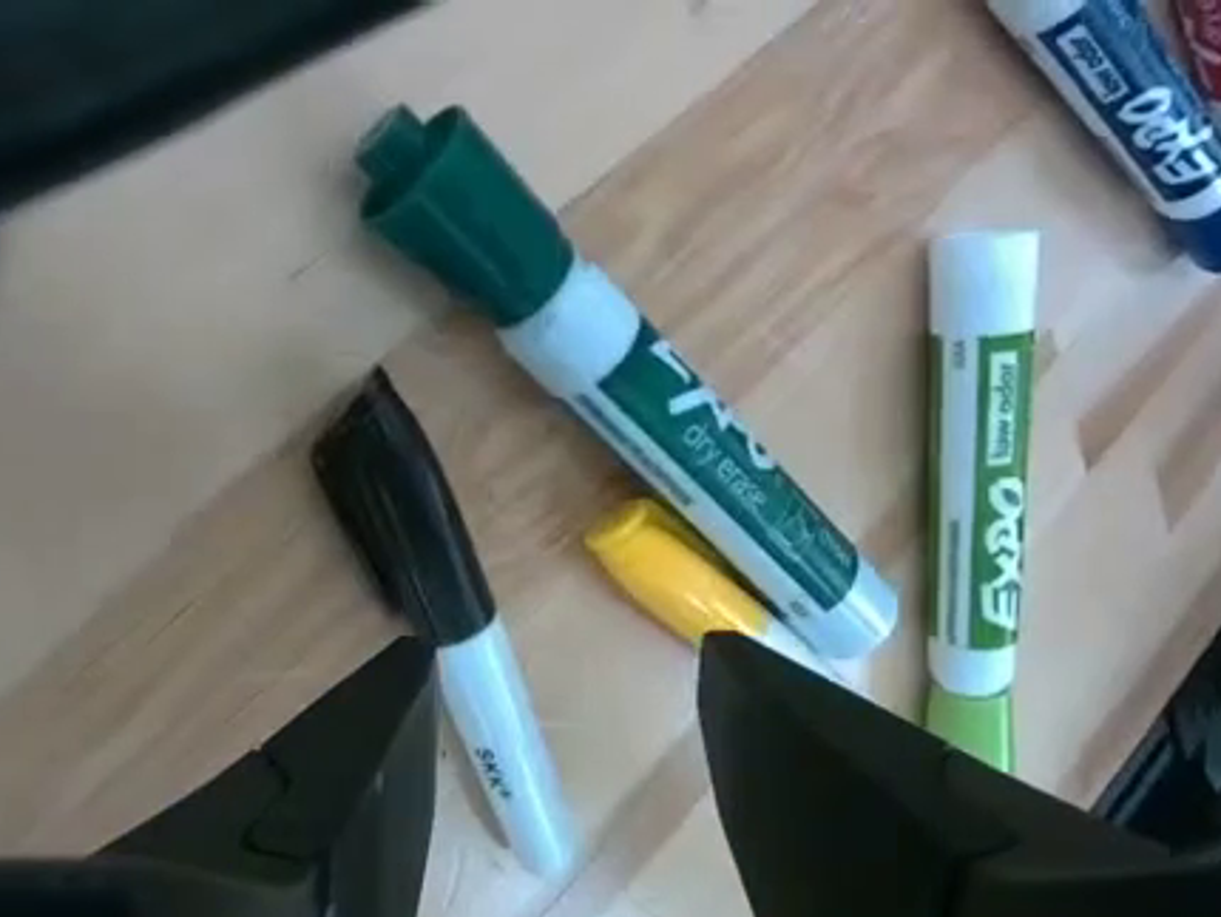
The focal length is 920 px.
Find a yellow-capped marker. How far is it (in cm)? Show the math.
Pixel: (648, 549)
Endpoints: (693, 642), (741, 589)
Apparent size = sqrt((741 - 693)^2 + (642 - 589)^2) = 72 px
Real size ≈ 1.2 cm
Depth = focal length * real size / apparent size = 920 * 1.2 / 72 = 15.3 cm
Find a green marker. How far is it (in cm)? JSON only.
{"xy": [983, 265], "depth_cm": 16.2}
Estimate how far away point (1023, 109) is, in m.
0.180
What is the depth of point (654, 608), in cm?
14.9
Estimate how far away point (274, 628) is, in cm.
12.2
